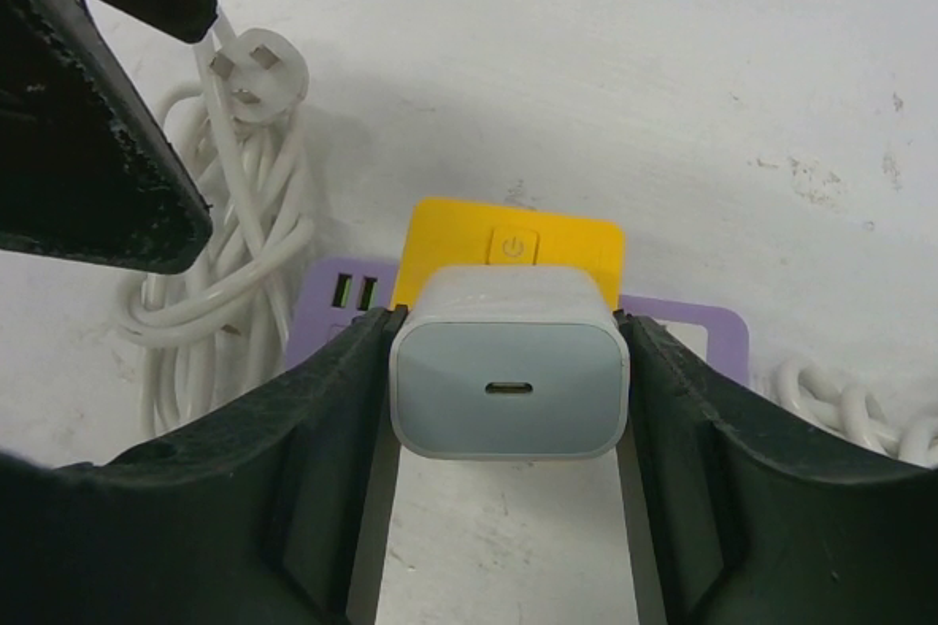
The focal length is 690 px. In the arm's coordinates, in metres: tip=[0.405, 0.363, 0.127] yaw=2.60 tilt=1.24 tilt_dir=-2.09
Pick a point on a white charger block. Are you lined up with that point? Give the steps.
White charger block: at (510, 354)
Going straight down, the gripper lands at: (508, 327)
Gap right in the image ≈ 0.003 m
Gap up in the image ≈ -0.013 m
Image right, in the arm's axes = (cos(yaw), sin(yaw)) = (cos(2.60), sin(2.60)) = (-0.857, 0.516)
Image up, in the arm's axes = (-sin(yaw), cos(yaw)) = (-0.516, -0.857)
Move = gap right × image right + gap up × image up = 0.003 × (-0.857, 0.516) + (-0.013) × (-0.516, -0.857) = (0.004, 0.013) m
Target = tip + move = (0.405, 0.363) + (0.004, 0.013) = (0.409, 0.376) m
Distance to move = √(0.004² + 0.013²) = 0.014 m
Lined up (within 0.02 m)? 0.014 < 0.02, so yes
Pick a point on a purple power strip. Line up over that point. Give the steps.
Purple power strip: at (327, 308)
Going straight down, the gripper lands at: (508, 327)
Gap right in the image ≈ -0.071 m
Gap up in the image ≈ 0.030 m
Image right, in the arm's axes = (cos(yaw), sin(yaw)) = (cos(2.60), sin(2.60)) = (-0.857, 0.516)
Image up, in the arm's axes = (-sin(yaw), cos(yaw)) = (-0.516, -0.857)
Move = gap right × image right + gap up × image up = -0.071 × (-0.857, 0.516) + 0.030 × (-0.516, -0.857) = (0.045, -0.062) m
Target = tip + move = (0.405, 0.363) + (0.045, -0.062) = (0.450, 0.301) m
Distance to move = √(0.045² + (-0.062)²) = 0.077 m
Lined up already (within 0.02 m)? 0.077 ≥ 0.02, so no
